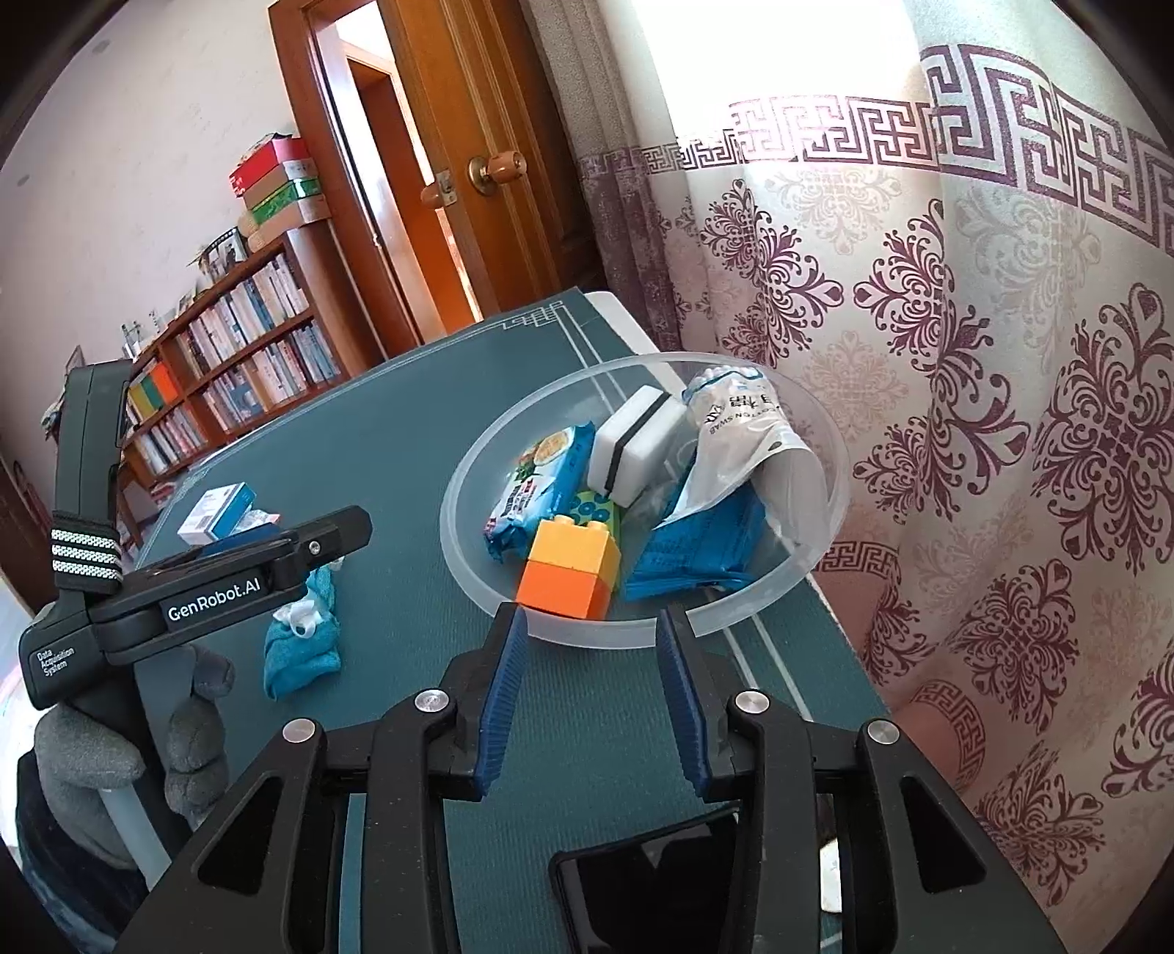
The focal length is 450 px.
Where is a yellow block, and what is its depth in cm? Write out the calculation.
Position in the image: (585, 548)
Edge pixels: (537, 531), (619, 561)
Size in pixels = √((619 − 537)² + (561 − 531)²) = 87 px
Real size ≈ 3.7 cm
Depth = focal length × real size ÷ size in pixels = 450 × 3.7 ÷ 87 = 19.1 cm
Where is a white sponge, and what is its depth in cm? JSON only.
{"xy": [629, 448], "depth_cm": 21.6}
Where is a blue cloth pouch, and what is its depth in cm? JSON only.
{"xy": [303, 630], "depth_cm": 20.4}
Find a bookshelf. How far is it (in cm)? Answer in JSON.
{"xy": [279, 332], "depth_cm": 113.3}
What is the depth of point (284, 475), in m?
0.434
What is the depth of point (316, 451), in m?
0.450
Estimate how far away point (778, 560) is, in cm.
20.7
